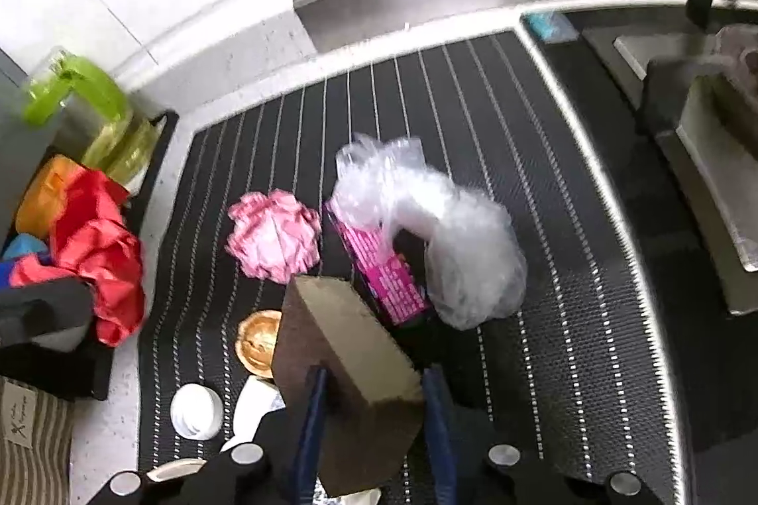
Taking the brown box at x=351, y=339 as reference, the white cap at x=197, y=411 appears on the left side in the photo.
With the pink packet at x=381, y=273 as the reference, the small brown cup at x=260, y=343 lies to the left in the picture.
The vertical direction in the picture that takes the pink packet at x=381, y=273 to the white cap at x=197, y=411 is down.
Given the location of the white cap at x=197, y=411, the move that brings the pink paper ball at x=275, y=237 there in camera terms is 5 cm left, 10 cm down and 1 cm forward.
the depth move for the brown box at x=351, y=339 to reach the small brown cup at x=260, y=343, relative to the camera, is farther
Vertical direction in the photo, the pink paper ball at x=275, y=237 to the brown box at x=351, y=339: down.
